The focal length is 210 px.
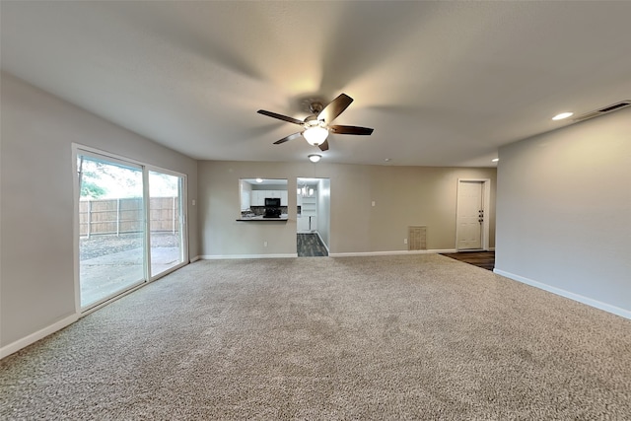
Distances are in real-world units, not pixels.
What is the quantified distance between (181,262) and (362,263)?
3.85 meters

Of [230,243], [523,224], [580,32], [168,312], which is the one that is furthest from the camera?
[230,243]

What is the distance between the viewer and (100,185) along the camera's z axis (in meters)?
2.70

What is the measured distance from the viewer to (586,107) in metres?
2.33

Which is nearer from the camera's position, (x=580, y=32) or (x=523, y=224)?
(x=580, y=32)

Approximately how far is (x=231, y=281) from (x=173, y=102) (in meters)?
2.70

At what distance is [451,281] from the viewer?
3506 mm

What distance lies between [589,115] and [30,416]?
18.8 ft

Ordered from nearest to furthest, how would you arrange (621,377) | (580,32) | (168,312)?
(580,32) < (621,377) < (168,312)

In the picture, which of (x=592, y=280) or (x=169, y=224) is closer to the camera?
(x=592, y=280)

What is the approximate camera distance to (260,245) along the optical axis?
519cm

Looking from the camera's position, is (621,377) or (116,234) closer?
(621,377)

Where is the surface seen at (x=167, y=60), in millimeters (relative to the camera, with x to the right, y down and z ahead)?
(-1104, -1115, 1565)

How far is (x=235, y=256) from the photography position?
201 inches

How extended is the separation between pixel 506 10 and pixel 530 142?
3233mm

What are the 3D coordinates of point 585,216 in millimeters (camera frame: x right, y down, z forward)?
(3528, 77, 2754)

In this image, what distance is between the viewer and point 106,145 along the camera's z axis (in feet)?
8.79

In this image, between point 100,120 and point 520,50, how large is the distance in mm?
4209

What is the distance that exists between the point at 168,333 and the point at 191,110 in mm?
2358

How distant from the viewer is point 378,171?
5508 millimetres

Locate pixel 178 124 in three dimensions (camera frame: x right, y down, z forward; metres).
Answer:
(-1.80, -1.13, 2.77)

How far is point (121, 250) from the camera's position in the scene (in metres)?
3.05

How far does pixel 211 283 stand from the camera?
3.46 metres
